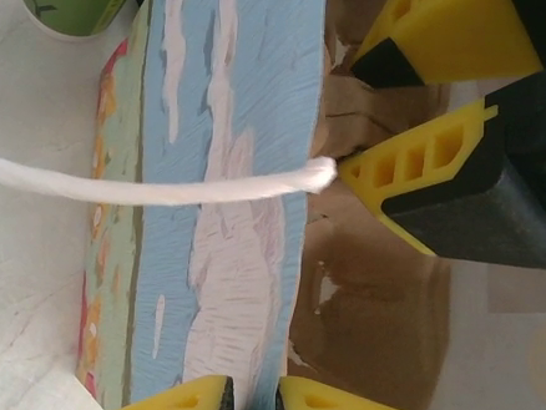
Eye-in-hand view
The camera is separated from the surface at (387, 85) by 7.6 in.
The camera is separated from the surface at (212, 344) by 4.7 in.
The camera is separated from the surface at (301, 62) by 3.7 in.
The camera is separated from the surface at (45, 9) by 11.9 in.
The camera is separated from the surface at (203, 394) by 3.1 in.
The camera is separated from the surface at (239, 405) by 3.9 in.
